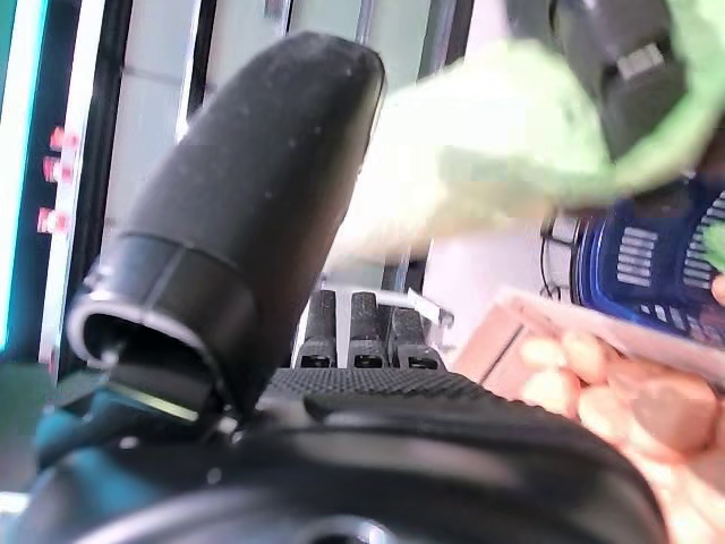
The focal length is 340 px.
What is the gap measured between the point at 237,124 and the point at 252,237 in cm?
2.2

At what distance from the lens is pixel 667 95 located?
109 millimetres

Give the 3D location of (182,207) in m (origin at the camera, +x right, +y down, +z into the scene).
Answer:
(-0.025, -0.011, 0.056)

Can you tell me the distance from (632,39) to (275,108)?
0.407ft

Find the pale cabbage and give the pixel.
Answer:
(476, 160)

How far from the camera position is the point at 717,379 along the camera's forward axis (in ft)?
0.98

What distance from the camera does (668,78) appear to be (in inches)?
4.18

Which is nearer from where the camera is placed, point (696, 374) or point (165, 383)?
point (165, 383)

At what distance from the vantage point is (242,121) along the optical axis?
0.06 m

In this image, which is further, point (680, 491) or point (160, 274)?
point (680, 491)

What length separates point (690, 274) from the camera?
0.57 metres

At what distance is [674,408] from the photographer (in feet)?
1.00

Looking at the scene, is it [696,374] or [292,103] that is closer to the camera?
[292,103]

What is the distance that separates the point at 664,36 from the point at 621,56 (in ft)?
0.05

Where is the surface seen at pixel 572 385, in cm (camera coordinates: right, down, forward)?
(29.7, 13.8, 42.4)

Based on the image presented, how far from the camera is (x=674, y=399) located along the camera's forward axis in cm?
30.8

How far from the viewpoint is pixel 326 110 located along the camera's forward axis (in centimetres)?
7.0

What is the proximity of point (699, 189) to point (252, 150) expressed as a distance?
0.80 m
